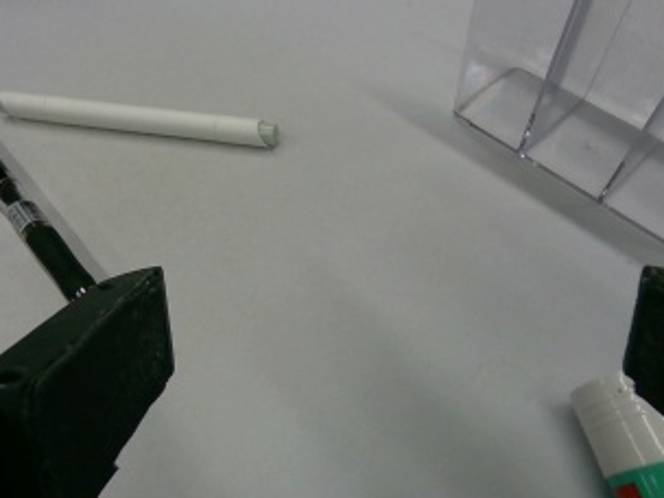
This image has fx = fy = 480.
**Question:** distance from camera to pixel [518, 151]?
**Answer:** Around 220 mm.

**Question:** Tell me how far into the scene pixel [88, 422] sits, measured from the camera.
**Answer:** I'd say 67 mm.

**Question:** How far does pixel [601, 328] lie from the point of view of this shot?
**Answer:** 170 mm, roughly.

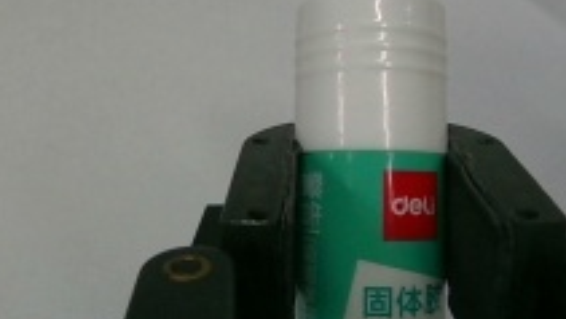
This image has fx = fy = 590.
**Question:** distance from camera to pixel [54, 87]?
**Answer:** Around 189 mm.

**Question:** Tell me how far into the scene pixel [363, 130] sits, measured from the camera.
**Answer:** I'd say 88 mm.

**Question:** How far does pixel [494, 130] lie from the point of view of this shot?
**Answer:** 166 mm, roughly.

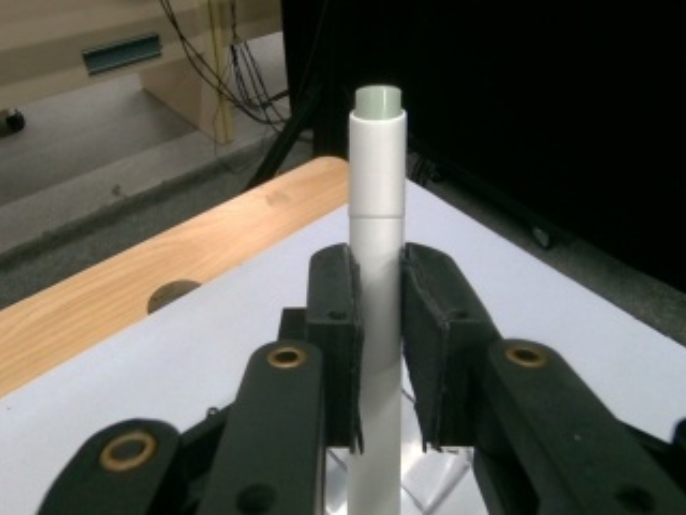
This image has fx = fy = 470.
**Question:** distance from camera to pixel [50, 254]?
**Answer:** Around 1213 mm.

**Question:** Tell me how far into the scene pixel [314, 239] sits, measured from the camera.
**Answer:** I'd say 409 mm.

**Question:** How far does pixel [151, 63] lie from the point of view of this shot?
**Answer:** 1292 mm, roughly.

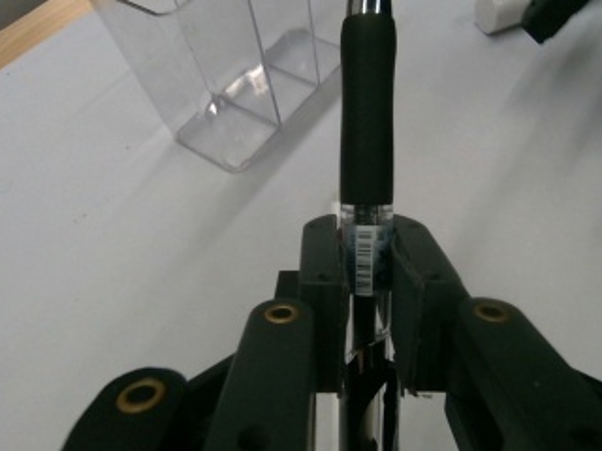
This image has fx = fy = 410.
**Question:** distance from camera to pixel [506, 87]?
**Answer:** Around 250 mm.

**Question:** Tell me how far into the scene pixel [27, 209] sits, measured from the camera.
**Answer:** I'd say 254 mm.

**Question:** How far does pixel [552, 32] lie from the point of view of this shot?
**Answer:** 226 mm, roughly.

